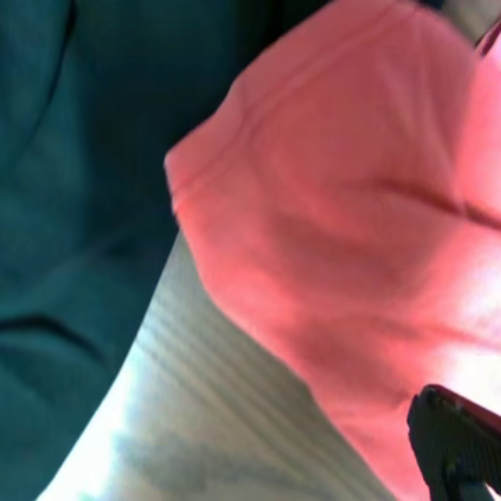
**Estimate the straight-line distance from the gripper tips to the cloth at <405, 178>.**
approx. 0.158 m

